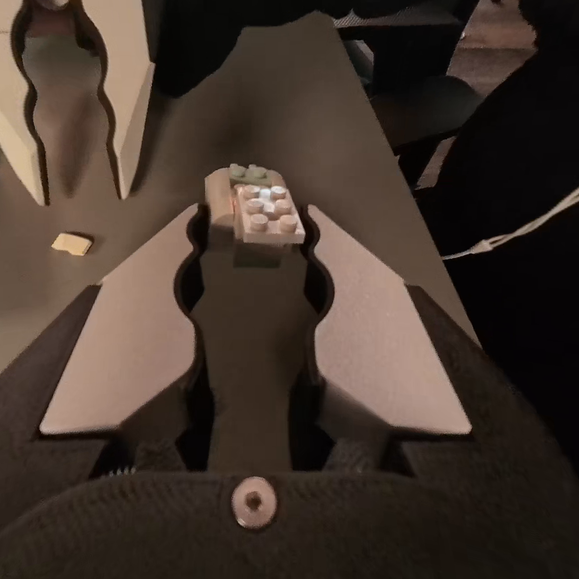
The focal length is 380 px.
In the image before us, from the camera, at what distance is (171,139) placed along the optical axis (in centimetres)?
21.6

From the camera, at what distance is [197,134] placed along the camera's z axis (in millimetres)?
222

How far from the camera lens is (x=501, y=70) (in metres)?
1.813

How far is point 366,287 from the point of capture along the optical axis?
0.096 meters

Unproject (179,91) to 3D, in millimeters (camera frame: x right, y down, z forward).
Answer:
(-75, -136, 236)

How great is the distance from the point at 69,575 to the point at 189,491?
0.015 meters

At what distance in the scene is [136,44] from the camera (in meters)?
0.150

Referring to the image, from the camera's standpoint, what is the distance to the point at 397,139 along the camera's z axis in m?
0.424

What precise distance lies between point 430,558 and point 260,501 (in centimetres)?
2.2

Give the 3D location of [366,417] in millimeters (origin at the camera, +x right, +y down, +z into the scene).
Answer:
(13, 21, 70)

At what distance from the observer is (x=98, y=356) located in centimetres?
7.4

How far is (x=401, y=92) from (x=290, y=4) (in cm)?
25.8

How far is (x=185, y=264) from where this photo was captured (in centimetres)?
9.8

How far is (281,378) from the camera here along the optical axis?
16.7 cm

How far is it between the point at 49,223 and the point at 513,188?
0.244m

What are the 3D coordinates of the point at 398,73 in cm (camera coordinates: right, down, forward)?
(16.5, -33.5, 55.8)

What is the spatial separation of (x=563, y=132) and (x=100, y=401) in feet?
0.744
